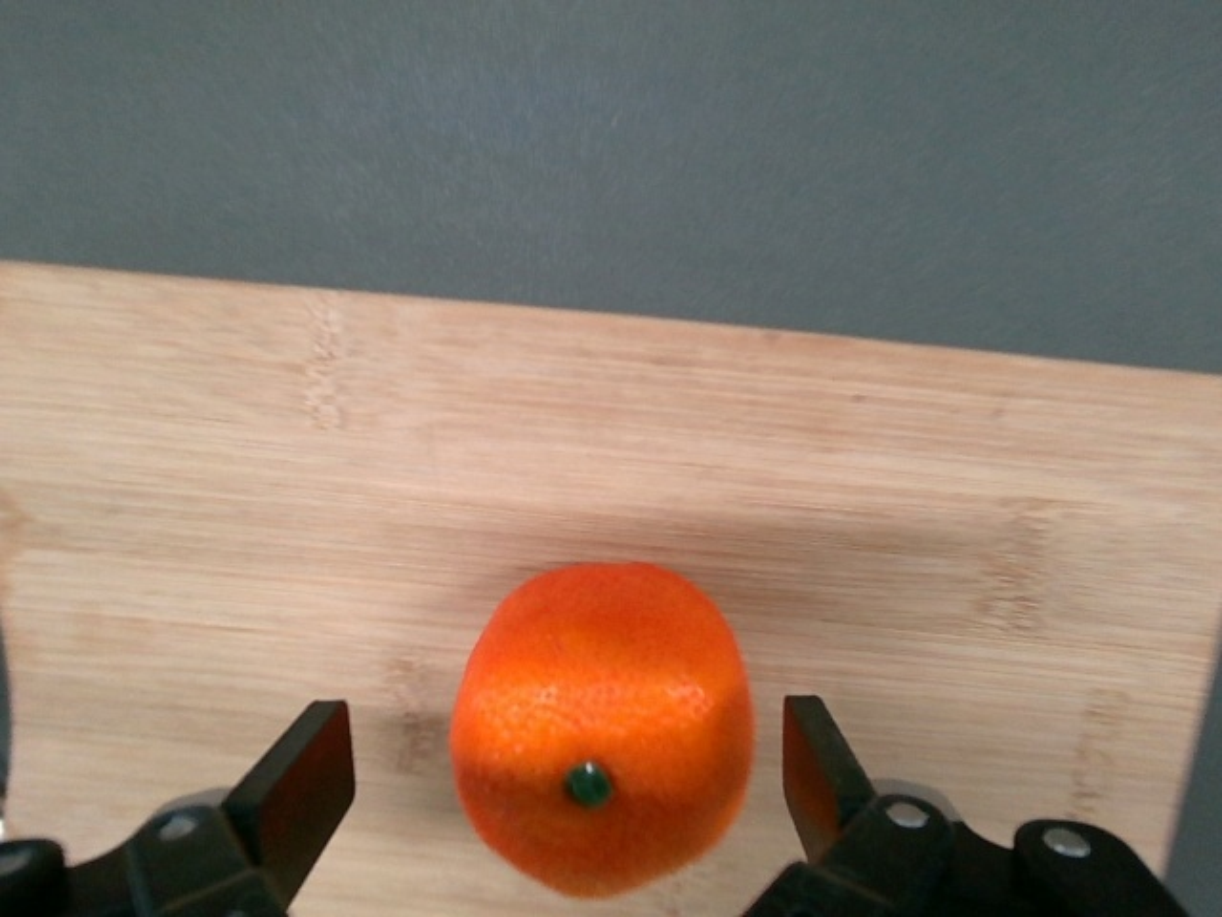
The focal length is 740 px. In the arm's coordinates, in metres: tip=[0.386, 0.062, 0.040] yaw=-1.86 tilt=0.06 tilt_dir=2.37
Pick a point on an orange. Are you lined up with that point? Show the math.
Orange: at (604, 726)
Where the gripper would land: (570, 746)
Error right in the image ≈ 0.009 m
Error up in the image ≈ 0.016 m
Image right, in the arm's axes = (cos(yaw), sin(yaw)) = (cos(-1.86), sin(-1.86)) = (-0.285, -0.958)
Image up, in the arm's axes = (-sin(yaw), cos(yaw)) = (0.958, -0.285)
Move = error right × image right + error up × image up = 0.009 × (-0.285, -0.958) + 0.016 × (0.958, -0.285) = (0.013, -0.013) m
New position = tip + move = (0.386, 0.062) + (0.013, -0.013) = (0.399, 0.049) m
Length of the move = √(0.013² + (-0.013)²) = 0.018 m
Lined up (within 0.02 m)? 0.018 < 0.02, so yes
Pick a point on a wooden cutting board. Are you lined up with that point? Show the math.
Wooden cutting board: at (277, 495)
Where the gripper would land: (570, 746)
Error right in the image ≈ -0.078 m
Error up in the image ≈ 0.051 m
Image right, in the arm's axes = (cos(yaw), sin(yaw)) = (cos(-1.86), sin(-1.86)) = (-0.285, -0.958)
Image up, in the arm's axes = (-sin(yaw), cos(yaw)) = (0.958, -0.285)
Move = error right × image right + error up × image up = -0.078 × (-0.285, -0.958) + 0.051 × (0.958, -0.285) = (0.071, 0.060) m
New position = tip + move = (0.386, 0.062) + (0.071, 0.060) = (0.457, 0.122) m
Length of the move = √(0.071² + 0.060²) = 0.093 m
Lined up (within 0.02 m)? 0.093 ≥ 0.02, so no
